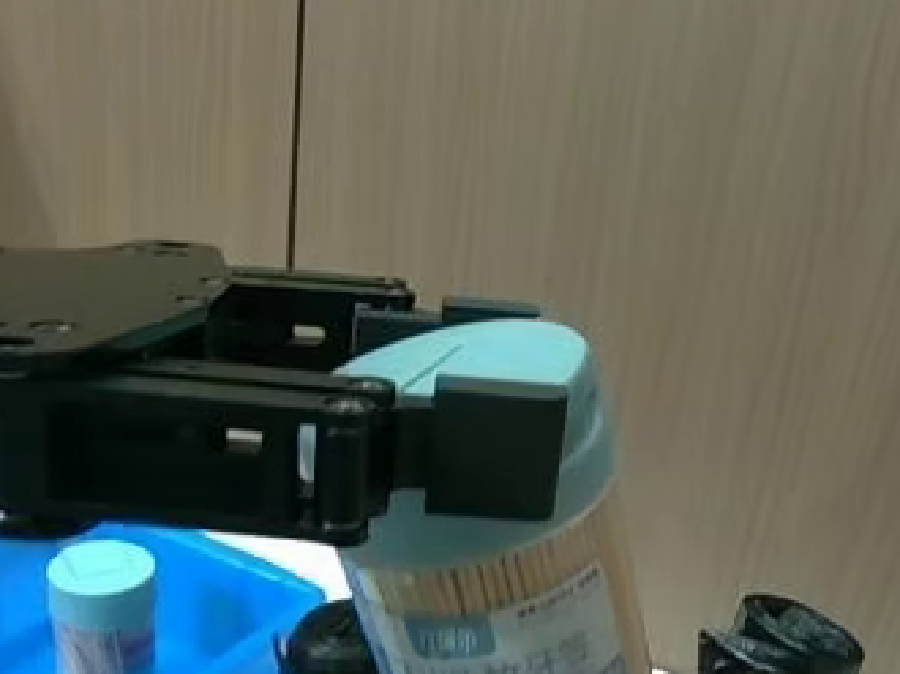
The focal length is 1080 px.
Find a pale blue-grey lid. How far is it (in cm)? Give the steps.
Location: (99, 577)
Opposite edges: (50, 586), (154, 586)
Size in the image = 154 - 50 = 104 px
True size ≈ 4.6 cm
Depth = focal length × true size / size in the image = 1080 × 4.6 / 104 = 47.8 cm
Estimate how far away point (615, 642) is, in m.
0.18
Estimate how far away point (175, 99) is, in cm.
70.7
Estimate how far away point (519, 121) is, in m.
0.58
